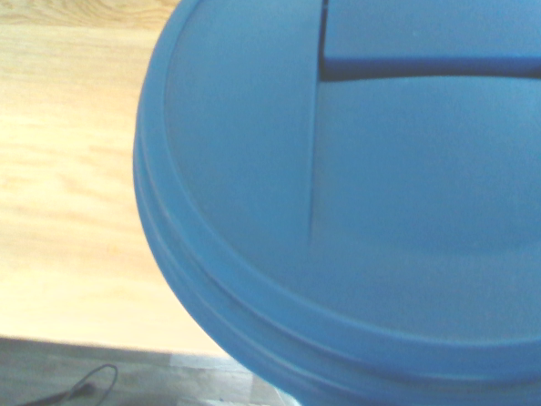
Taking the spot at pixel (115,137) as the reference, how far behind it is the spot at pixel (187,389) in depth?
by 744 mm
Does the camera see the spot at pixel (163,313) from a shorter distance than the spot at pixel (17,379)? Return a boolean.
True
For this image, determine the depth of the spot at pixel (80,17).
The spot at pixel (80,17) sits about 476 mm away.
